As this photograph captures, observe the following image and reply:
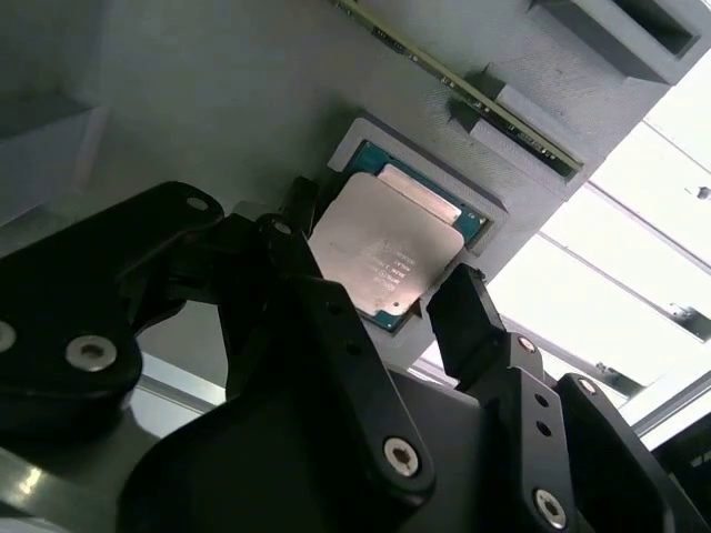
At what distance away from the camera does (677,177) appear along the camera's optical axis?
0.15 meters

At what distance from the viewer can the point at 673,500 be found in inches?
3.20

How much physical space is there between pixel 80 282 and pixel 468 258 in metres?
0.12

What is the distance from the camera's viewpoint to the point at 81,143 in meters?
0.14

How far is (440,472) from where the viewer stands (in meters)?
0.07

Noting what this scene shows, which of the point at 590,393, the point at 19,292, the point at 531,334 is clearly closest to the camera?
the point at 19,292

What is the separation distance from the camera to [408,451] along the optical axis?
63 mm

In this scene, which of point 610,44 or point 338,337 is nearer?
point 338,337

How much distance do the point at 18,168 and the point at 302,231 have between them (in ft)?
0.25

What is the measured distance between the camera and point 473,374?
0.12 metres

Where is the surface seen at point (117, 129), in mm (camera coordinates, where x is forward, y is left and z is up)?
(140, 76, 43)

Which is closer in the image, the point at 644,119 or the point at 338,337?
the point at 338,337

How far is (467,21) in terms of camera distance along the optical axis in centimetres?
12.2

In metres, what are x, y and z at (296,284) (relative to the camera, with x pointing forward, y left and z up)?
(0.088, 0.012, -0.004)

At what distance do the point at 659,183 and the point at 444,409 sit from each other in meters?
0.12

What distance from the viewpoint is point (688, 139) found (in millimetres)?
143

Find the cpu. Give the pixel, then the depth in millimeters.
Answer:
[383,250], 143 millimeters

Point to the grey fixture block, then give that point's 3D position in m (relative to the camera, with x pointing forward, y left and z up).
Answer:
[222, 100], at (0.135, 0.040, 0.050)
